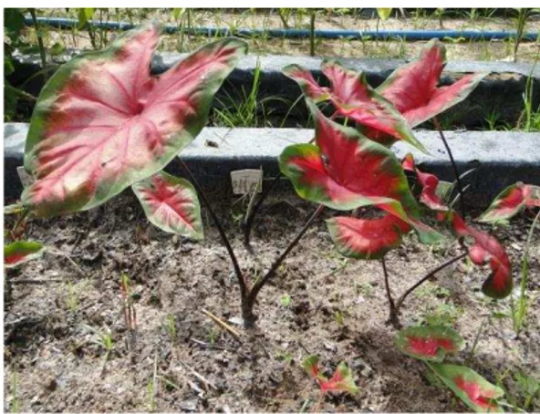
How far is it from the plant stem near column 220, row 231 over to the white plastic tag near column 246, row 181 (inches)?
10.2 inches.
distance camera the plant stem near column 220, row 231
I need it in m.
1.451 metres.
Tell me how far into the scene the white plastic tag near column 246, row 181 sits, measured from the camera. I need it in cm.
169.8 centimetres.
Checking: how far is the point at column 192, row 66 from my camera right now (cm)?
132.5 centimetres.
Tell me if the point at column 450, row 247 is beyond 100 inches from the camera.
No.
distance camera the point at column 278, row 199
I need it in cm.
175.2 centimetres.
